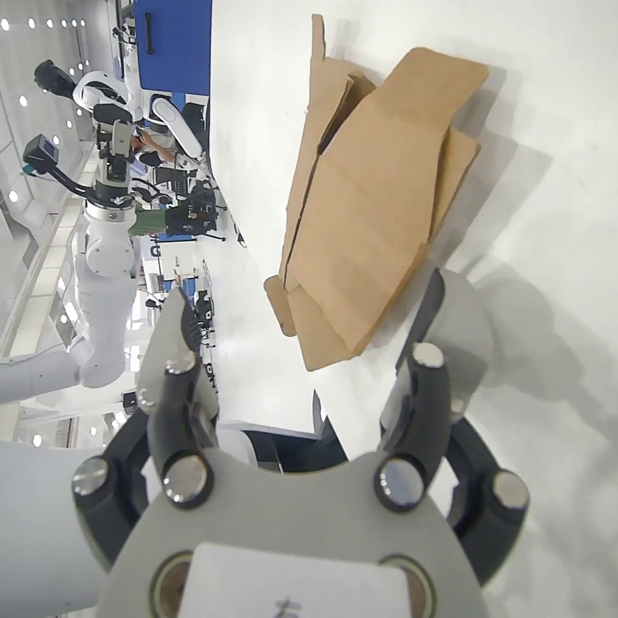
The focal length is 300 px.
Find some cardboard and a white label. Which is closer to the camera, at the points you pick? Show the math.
Cardboard: pixel (383, 164), depth ≈ 11.9 cm
White label: pixel (228, 581), depth ≈ 4.6 cm
Compare the depths: 4.6 < 11.9
Closer: white label
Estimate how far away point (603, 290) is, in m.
0.079
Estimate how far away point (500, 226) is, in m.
0.104
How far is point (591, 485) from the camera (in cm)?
8.4
